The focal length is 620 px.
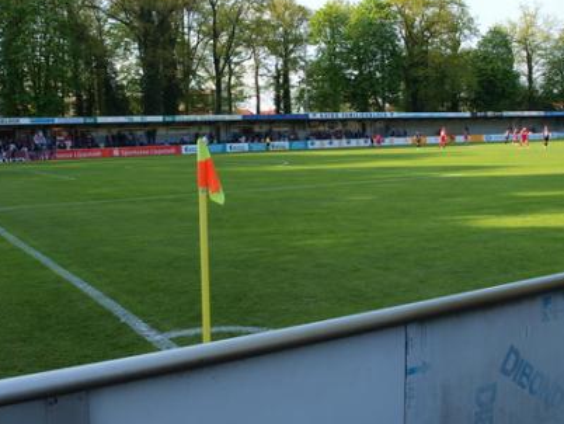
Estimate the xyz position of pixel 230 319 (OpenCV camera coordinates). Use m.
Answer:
(-0.51, 1.06, 6.17)

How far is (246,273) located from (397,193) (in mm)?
10212

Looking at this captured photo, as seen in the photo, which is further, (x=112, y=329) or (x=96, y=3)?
(x=96, y=3)

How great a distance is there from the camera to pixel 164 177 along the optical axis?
1005 inches

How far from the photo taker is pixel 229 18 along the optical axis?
7090 cm

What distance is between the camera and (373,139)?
69617mm

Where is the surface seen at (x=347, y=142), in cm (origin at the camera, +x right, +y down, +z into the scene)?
(707, -759, 6826)

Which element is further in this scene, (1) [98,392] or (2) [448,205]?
(2) [448,205]

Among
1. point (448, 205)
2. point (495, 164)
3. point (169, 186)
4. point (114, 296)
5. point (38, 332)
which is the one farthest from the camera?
point (495, 164)

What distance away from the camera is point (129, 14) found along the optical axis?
6509cm

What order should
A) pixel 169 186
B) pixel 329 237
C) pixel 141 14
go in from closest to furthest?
pixel 329 237 < pixel 169 186 < pixel 141 14

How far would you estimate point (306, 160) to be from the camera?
124 feet

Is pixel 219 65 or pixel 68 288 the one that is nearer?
pixel 68 288

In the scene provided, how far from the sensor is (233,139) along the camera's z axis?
2603 inches

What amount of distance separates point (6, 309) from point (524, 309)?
18.2 feet

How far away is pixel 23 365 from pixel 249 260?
4.37 m

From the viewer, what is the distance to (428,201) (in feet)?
50.7

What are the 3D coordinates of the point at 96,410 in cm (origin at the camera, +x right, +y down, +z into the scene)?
(-58, 62, 193)

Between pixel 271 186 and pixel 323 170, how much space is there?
7.48 metres

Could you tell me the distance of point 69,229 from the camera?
12.1m

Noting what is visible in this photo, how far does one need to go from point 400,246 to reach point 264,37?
222 feet

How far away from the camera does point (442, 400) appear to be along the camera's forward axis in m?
2.76

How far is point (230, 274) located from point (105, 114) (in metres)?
64.2
